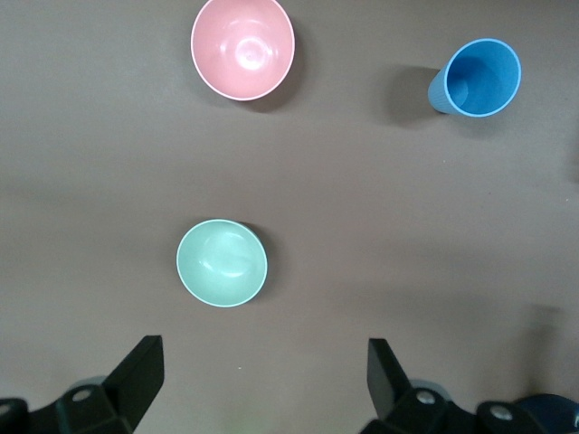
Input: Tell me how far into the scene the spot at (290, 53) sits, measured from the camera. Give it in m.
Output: 0.449 metres
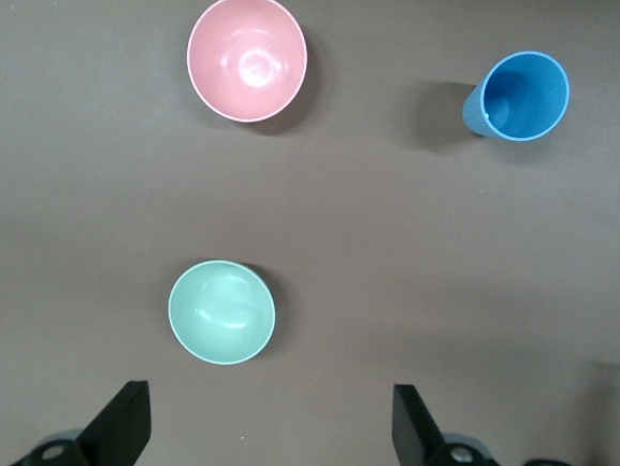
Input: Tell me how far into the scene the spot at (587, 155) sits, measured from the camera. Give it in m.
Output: 0.507 metres
